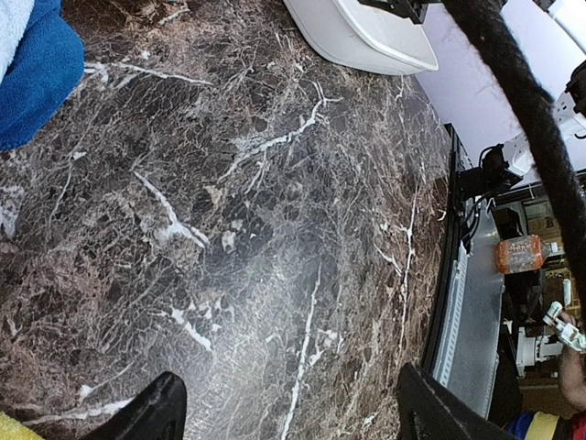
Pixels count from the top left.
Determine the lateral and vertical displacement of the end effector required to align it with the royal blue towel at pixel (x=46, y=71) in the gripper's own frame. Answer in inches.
left 5.5 in and up 4.4 in
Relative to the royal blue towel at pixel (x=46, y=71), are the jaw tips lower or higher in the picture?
lower
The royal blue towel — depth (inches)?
5.1 in
